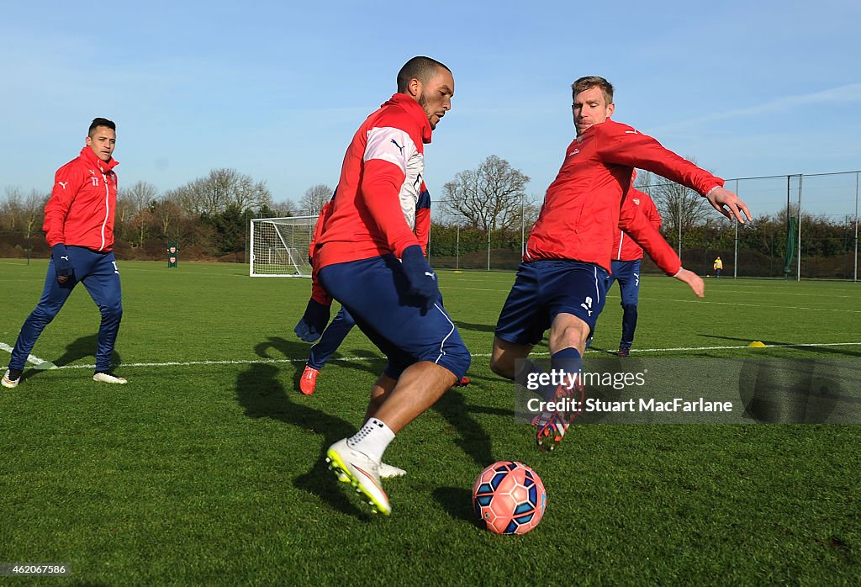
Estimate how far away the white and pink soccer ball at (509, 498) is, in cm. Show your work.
Edges: (472, 498), (546, 498)
True size ≈ 30.0 cm
Size in the image = 546 - 472 = 74 px
Focal length ≈ 750 px
Depth = focal length * true size / size in the image = 750 * 30.0 / 74 = 304.1 cm
